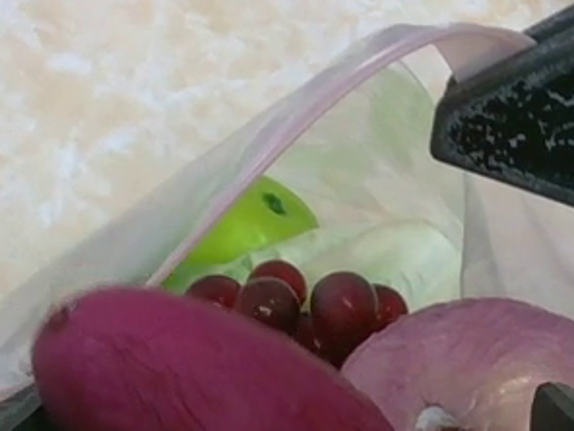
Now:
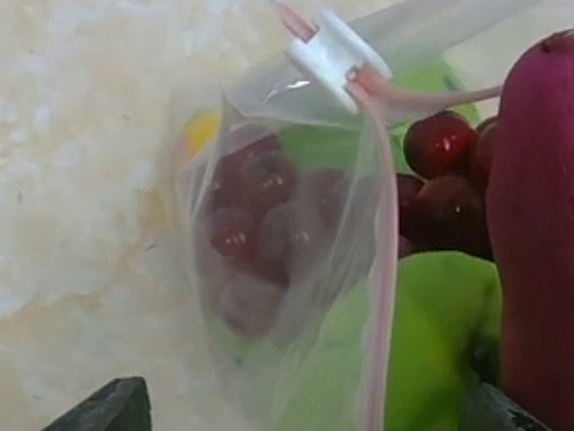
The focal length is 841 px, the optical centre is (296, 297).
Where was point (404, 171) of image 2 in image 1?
hidden
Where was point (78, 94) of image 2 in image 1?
out of view
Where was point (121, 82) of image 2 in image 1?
out of view
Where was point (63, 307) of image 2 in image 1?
out of view
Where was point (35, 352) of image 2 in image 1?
out of view
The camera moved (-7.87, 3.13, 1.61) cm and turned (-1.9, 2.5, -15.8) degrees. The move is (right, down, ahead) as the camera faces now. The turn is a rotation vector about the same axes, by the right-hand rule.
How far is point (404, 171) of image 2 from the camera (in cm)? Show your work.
In image 1: hidden, so can't triangulate
Depth ≈ 20.7 cm
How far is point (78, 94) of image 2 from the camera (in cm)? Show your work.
In image 1: out of view, so can't triangulate
Depth ≈ 39.7 cm
